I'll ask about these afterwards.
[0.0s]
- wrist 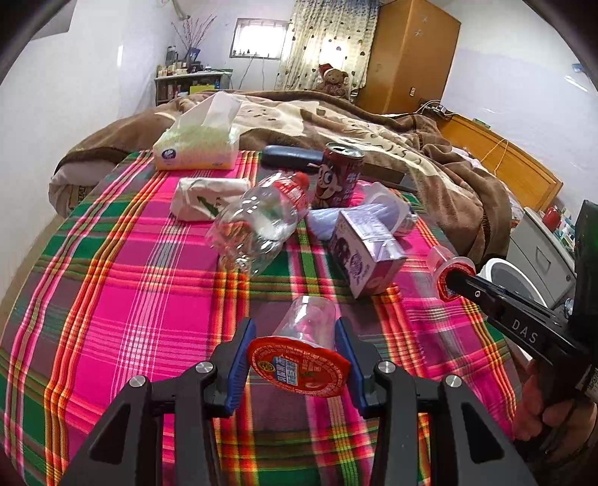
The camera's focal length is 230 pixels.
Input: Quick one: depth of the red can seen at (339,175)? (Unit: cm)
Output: 26
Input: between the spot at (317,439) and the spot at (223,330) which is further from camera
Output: spot at (223,330)
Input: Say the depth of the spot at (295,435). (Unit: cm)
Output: 11
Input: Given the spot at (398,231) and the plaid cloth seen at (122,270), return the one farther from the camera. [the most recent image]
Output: spot at (398,231)
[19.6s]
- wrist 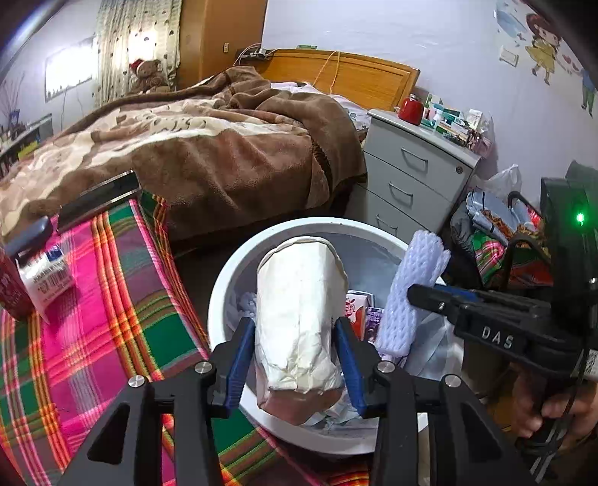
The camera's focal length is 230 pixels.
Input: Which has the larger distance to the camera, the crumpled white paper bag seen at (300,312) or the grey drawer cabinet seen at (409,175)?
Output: grey drawer cabinet
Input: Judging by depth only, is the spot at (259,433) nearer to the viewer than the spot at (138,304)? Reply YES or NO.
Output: YES
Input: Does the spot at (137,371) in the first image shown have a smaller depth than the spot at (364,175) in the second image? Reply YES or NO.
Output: YES
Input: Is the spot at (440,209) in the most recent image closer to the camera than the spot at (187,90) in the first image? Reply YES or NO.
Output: YES
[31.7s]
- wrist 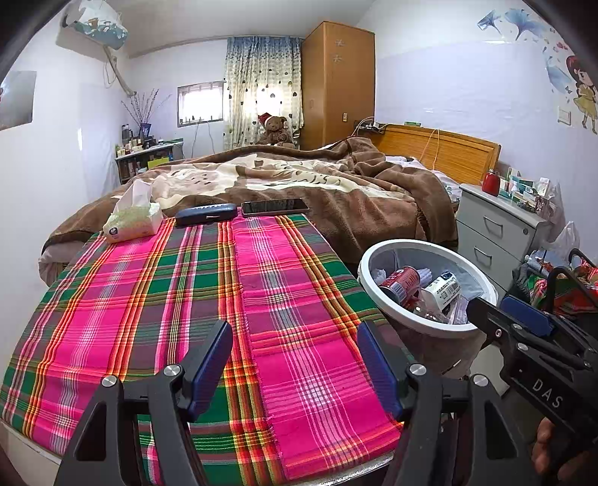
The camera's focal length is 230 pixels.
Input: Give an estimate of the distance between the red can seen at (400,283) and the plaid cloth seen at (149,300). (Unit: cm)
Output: 36
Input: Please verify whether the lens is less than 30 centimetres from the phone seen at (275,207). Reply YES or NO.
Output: NO
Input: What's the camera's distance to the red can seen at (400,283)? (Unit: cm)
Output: 32
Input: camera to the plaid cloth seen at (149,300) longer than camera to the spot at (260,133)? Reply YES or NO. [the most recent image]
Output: NO
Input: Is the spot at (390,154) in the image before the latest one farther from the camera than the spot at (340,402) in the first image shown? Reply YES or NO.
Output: YES
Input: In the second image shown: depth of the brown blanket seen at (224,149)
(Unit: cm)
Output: 55
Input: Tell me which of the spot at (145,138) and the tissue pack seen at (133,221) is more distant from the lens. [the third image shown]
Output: spot at (145,138)
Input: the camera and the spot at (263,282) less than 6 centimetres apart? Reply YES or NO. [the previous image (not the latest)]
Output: NO
